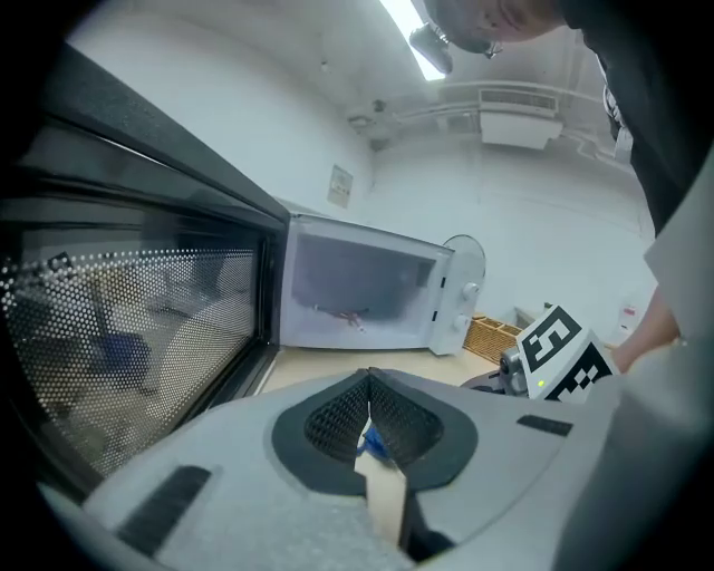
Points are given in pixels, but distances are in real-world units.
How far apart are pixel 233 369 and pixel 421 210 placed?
2.625 meters

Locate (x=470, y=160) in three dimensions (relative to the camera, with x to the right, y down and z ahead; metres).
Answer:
(1.517, -1.786, 1.807)

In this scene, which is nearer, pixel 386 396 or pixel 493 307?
pixel 386 396

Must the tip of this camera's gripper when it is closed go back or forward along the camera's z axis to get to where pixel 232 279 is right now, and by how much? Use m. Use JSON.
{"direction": "forward", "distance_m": 0.032}

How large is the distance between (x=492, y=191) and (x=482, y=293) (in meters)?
1.361

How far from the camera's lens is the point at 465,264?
1.085 ft

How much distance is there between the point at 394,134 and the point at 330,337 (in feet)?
10.826

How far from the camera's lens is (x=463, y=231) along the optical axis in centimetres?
196.0

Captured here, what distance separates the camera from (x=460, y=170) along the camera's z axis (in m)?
1.907

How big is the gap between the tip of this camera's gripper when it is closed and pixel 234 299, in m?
0.150

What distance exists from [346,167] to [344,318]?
2585 millimetres

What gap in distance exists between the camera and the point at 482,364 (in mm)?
359

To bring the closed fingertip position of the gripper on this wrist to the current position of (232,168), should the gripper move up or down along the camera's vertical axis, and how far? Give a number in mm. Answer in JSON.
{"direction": "up", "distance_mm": 134}

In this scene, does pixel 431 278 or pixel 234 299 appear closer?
pixel 234 299

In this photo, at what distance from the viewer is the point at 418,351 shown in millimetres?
389

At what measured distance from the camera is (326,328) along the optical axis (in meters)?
0.348

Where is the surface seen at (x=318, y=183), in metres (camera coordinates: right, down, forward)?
(-0.570, -1.338, 1.954)

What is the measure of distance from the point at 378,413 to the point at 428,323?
0.315 m

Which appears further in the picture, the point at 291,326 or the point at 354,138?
the point at 354,138

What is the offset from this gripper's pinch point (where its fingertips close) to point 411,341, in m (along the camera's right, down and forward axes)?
(0.103, 0.073, 0.257)

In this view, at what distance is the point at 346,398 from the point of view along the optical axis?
0.248ft

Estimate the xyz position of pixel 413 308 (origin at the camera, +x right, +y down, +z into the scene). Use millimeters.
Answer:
(125, 54, 403)

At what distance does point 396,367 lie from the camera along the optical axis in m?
0.316

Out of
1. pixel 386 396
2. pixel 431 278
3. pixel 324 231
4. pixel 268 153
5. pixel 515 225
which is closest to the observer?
pixel 386 396

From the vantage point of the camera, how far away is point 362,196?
2636mm

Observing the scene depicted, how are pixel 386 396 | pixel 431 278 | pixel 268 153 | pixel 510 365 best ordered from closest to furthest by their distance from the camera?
1. pixel 386 396
2. pixel 510 365
3. pixel 431 278
4. pixel 268 153
